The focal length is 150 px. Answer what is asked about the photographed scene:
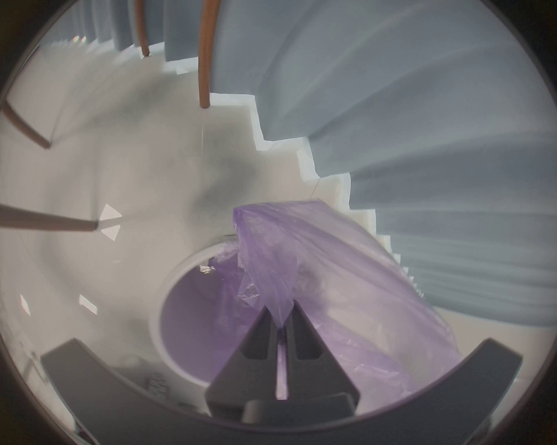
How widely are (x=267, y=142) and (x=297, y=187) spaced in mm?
159

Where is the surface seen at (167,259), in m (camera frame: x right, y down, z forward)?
(-0.260, 0.086, 0.297)

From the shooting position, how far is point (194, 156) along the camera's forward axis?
319mm

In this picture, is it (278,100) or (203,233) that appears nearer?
(278,100)

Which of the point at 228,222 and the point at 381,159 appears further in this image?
the point at 228,222

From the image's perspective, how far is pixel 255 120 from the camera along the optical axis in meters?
0.38

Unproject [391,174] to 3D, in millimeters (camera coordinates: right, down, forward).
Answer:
(300, -130, 333)

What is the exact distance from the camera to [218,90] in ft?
0.94

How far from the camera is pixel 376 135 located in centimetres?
23.0

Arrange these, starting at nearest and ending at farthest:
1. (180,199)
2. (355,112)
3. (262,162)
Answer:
(355,112)
(180,199)
(262,162)

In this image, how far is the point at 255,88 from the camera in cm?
31.5

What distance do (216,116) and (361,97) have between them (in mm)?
350

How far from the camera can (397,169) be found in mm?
314

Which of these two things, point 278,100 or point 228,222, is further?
point 228,222

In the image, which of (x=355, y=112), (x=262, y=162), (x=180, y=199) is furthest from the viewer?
(x=262, y=162)

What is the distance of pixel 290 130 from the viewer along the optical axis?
0.33 meters

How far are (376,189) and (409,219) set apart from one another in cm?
19.3

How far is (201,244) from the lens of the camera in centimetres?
33.5

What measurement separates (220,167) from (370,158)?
0.34 meters

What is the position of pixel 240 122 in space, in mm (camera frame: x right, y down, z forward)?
(-105, -277, 362)

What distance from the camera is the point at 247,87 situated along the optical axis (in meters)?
0.30

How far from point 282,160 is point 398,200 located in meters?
0.34

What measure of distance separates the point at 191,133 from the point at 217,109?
4.01 inches
